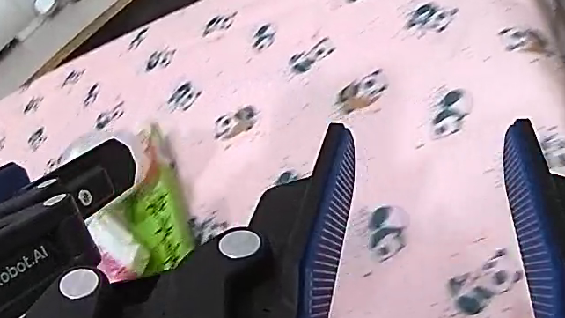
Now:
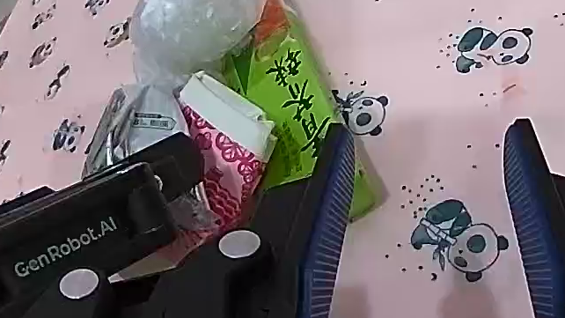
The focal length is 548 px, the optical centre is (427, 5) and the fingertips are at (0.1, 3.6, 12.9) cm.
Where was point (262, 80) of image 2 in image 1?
[142, 216]
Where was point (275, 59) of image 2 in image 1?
[151, 201]
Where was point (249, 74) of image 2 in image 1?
[135, 211]
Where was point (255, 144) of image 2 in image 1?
[128, 259]
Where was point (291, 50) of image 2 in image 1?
[160, 195]
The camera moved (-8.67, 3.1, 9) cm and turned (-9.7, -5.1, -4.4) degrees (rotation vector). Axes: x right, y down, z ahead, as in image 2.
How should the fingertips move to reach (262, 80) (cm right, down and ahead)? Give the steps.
Same point in image 1: (142, 216)
Lens distortion: too large to triangulate
Depth: about 24.5 cm
Right of the camera: about -7.7 cm
Down from the camera: about 3.5 cm
Offset = (right, down, depth) - fingertips = (-7.7, 3.5, 24.5) - (0.1, 3.6, 12.9) = (-7.8, -0.1, 11.6) cm
Would the fingertips close on that exact spot? no
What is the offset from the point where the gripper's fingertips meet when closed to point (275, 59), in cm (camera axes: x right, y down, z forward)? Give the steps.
Same point in image 1: (151, 201)
Lens distortion: too large to triangulate
Depth: about 25.0 cm
Right of the camera: about -7.1 cm
Down from the camera: about 2.5 cm
Offset = (right, down, depth) - fingertips = (-7.1, 2.5, 25.0) - (0.1, 3.6, 12.9) = (-7.2, -1.1, 12.1) cm
Would the fingertips close on that exact spot? no
